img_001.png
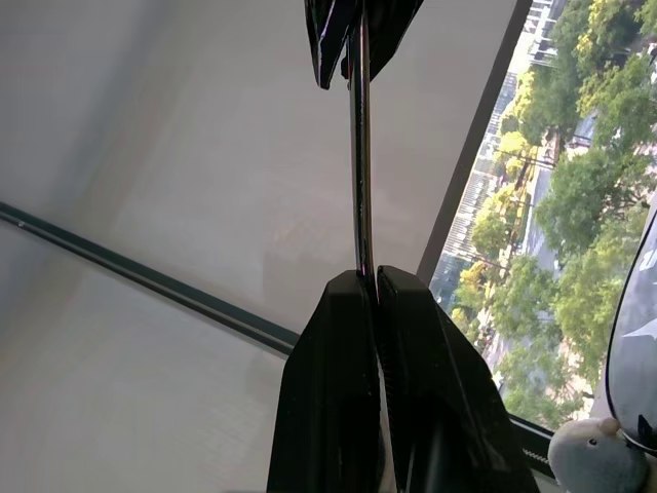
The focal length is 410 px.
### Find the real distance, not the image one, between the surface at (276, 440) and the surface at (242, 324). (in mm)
roughly 706 mm

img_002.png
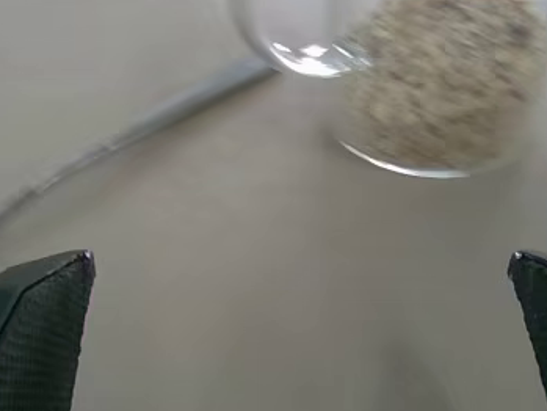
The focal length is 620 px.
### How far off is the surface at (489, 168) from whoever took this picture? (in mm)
roughly 184 mm

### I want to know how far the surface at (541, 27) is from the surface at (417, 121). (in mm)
roughly 41 mm

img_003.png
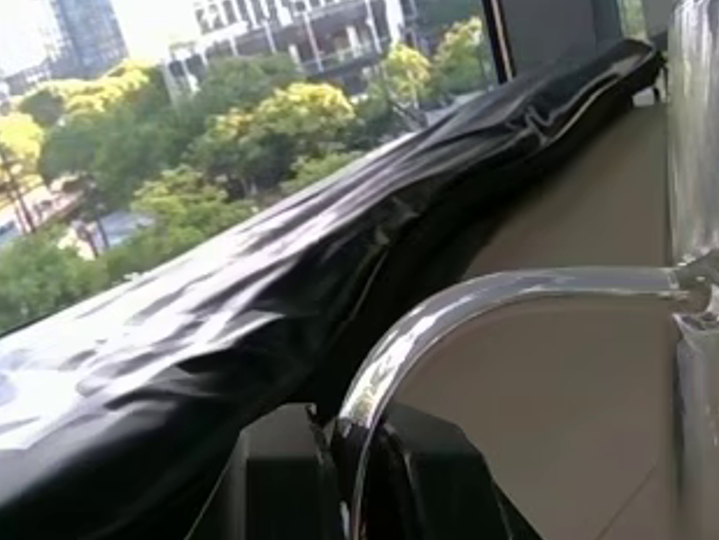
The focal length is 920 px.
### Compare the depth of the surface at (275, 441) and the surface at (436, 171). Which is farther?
the surface at (436, 171)

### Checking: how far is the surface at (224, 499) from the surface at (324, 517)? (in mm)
roughly 9 mm

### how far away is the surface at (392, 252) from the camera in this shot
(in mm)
roughly 441 mm

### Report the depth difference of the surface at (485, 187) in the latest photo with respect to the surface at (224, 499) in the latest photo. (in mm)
roughly 447 mm

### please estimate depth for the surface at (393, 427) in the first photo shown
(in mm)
roughly 70 mm

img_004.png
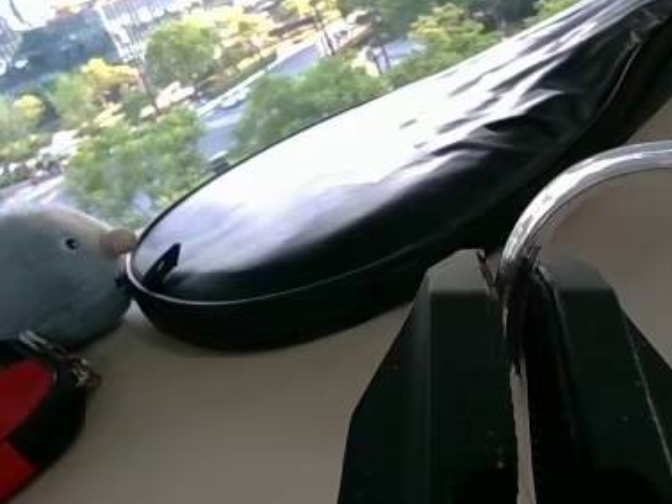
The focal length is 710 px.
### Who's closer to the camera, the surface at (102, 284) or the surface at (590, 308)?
the surface at (590, 308)

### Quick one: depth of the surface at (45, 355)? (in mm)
roughly 444 mm

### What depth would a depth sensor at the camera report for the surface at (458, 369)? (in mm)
roughly 68 mm

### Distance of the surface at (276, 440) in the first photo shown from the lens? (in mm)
roughly 61 mm

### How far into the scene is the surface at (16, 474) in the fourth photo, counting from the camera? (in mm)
roughly 359 mm

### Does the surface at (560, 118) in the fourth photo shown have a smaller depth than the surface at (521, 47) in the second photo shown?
no

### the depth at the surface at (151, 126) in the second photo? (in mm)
roughly 205 mm

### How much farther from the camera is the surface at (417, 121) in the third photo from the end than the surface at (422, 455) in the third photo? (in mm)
98 mm

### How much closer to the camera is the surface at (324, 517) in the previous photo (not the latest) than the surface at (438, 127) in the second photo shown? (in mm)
107 mm

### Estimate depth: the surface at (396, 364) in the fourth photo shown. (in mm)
roughly 73 mm

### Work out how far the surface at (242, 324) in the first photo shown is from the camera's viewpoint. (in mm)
roughly 739 mm

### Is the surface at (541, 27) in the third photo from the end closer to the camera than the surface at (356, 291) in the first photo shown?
no

